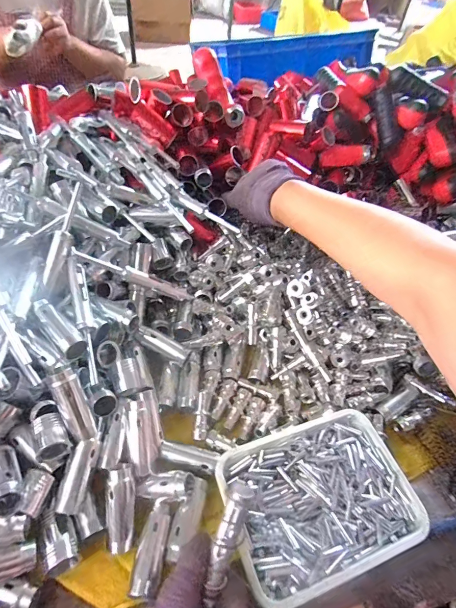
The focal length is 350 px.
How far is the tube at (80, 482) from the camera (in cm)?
31.7
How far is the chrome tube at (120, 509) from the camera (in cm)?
31.3
